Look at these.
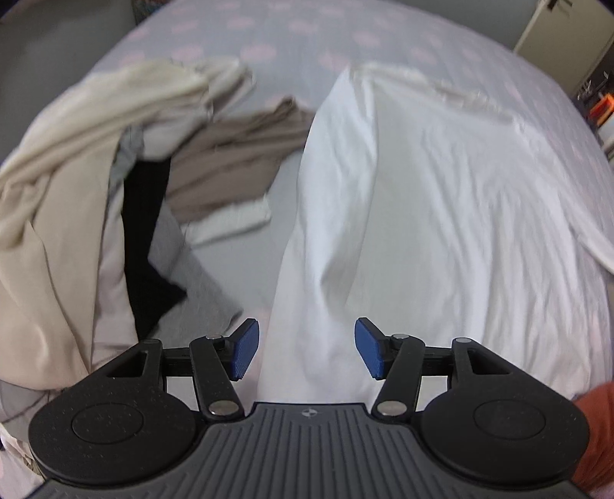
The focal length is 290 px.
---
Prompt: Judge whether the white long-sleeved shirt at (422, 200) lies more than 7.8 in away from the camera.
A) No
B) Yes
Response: B

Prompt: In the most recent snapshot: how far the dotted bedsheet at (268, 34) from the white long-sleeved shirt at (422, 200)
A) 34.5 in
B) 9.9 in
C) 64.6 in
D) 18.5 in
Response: D

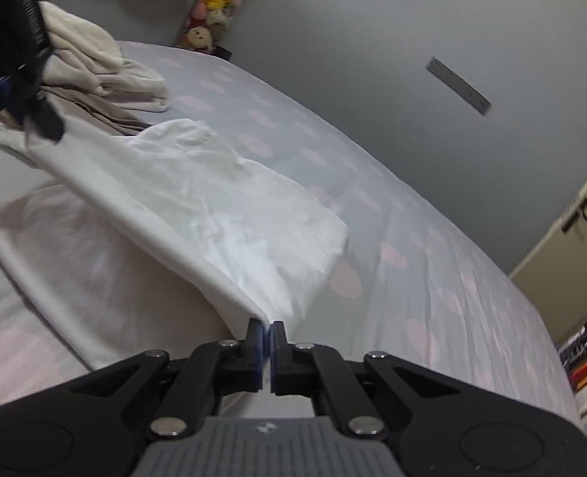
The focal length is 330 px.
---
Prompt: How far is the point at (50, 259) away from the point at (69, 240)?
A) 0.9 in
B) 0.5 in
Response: A

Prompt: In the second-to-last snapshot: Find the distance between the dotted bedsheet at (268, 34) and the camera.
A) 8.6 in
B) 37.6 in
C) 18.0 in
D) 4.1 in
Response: C

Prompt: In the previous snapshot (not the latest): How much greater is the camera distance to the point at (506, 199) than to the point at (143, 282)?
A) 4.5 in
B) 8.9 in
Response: A

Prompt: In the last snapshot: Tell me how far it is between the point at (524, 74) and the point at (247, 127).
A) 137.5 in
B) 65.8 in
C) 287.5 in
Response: B

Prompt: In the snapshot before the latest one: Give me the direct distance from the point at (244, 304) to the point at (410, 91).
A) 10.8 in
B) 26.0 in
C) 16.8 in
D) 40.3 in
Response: C

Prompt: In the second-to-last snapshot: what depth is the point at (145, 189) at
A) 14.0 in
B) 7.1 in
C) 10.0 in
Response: C

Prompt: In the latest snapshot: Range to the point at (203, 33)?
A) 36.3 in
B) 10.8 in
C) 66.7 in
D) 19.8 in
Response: C

